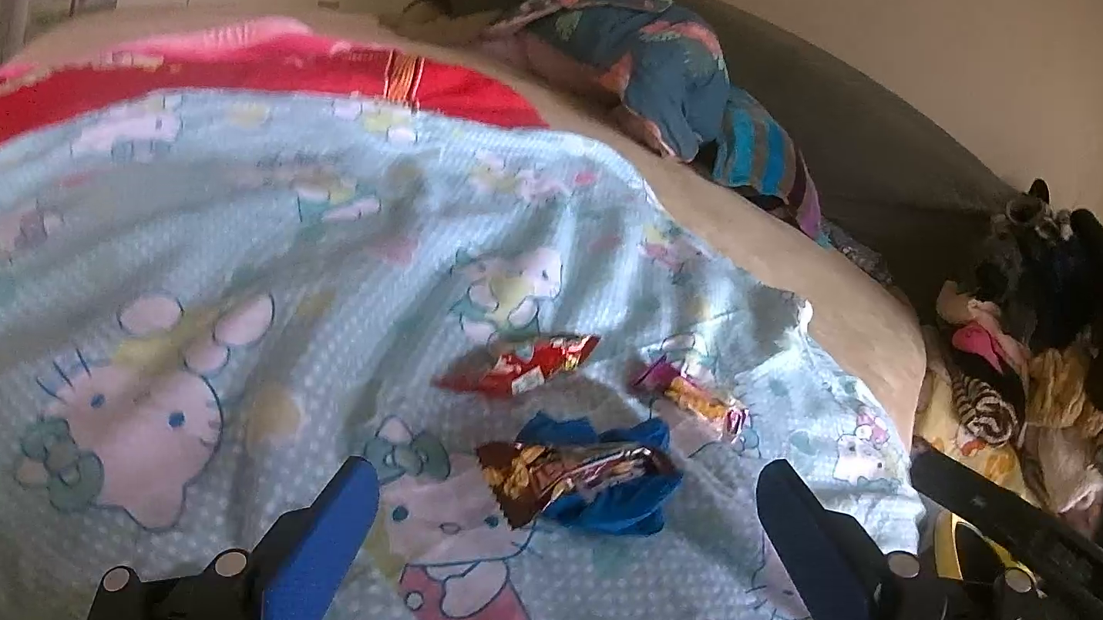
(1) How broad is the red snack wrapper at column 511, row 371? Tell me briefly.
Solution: 2.4cm wide.
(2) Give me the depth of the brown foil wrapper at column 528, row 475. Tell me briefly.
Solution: About 16.3cm.
